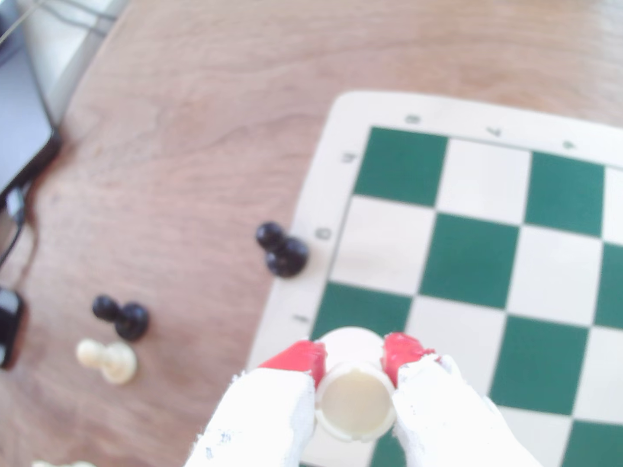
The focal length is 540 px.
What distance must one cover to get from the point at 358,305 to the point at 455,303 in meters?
0.038

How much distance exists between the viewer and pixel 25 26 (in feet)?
1.230

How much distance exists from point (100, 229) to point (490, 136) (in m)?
0.195

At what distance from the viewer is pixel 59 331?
238mm

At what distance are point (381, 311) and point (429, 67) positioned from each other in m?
0.124

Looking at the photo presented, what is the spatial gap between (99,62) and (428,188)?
234 millimetres

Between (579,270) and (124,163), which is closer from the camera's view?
(579,270)

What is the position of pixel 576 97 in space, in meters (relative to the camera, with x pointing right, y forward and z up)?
(0.127, 0.222, 0.067)

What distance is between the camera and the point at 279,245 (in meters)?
0.200

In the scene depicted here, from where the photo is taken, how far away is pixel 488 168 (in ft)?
0.717

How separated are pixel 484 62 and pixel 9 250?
10.75 inches

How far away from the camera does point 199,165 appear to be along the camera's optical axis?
254 mm

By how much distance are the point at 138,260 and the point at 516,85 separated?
0.199 m

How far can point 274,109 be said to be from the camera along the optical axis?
10.13 inches

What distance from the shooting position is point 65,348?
0.767 ft

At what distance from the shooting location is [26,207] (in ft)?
0.912

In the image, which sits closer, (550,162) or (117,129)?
(550,162)

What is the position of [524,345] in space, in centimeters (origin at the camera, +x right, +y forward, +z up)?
(8.1, 18.7, -4.3)

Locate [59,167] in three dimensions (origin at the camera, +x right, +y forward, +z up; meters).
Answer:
(-0.151, 0.283, 0.040)

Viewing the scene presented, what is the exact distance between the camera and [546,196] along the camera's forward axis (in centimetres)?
20.7

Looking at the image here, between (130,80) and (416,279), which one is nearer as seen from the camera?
(416,279)

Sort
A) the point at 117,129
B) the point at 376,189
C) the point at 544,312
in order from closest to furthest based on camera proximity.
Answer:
the point at 544,312, the point at 376,189, the point at 117,129

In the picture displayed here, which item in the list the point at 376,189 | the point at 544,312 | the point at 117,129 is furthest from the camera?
the point at 117,129
